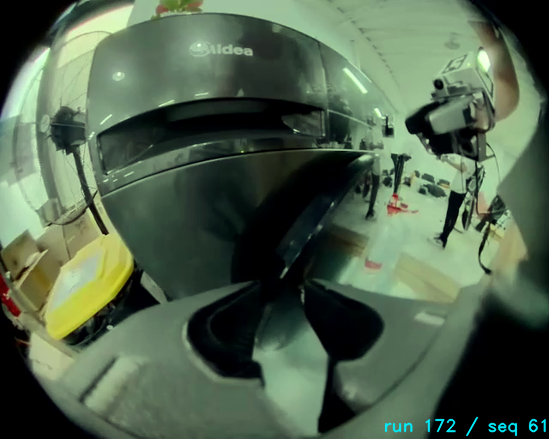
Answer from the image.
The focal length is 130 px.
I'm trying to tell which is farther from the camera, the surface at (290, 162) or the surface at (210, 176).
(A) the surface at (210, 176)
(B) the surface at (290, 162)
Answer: B
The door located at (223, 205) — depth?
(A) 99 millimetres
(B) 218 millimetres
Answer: A
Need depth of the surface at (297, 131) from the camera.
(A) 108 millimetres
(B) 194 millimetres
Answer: A
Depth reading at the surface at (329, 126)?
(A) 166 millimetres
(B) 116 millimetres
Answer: B
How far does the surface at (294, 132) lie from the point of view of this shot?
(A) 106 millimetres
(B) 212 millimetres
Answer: A
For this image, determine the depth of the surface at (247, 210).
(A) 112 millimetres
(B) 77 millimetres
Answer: A
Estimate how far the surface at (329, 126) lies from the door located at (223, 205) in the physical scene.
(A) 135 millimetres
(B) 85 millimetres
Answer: A
